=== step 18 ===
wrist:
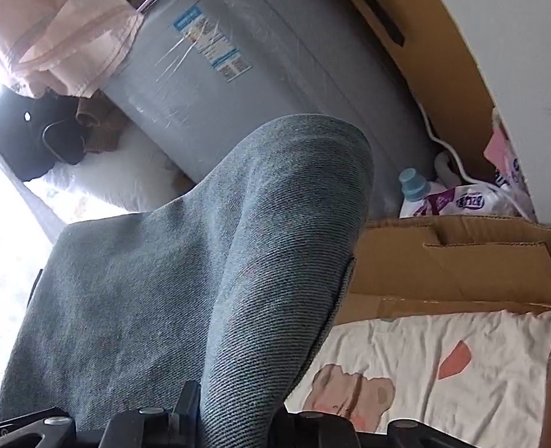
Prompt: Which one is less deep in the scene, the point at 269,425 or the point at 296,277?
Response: the point at 269,425

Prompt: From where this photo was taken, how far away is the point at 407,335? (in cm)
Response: 85.7 centimetres

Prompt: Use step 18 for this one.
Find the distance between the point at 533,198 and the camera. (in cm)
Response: 57.8 centimetres

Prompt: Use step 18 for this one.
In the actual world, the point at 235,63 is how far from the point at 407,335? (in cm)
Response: 62.1 centimetres

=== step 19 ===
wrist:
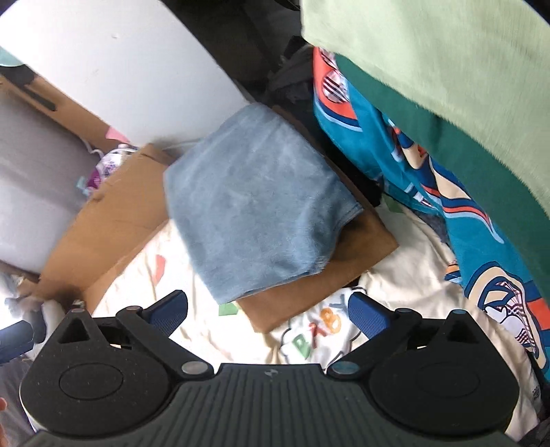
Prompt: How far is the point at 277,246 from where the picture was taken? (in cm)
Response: 34.9 centimetres

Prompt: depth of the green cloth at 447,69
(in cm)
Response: 11.4 centimetres

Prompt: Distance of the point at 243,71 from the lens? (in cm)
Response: 66.7 centimetres

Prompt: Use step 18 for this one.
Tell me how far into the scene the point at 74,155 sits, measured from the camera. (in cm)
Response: 104.4 centimetres

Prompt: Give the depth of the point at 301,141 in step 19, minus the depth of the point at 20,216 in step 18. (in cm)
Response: -71.1 centimetres

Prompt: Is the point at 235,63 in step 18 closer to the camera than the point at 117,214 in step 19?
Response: no

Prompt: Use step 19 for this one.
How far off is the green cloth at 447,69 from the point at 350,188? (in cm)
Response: 25.7 centimetres

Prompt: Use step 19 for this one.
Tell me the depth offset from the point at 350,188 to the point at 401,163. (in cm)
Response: -9.4 centimetres

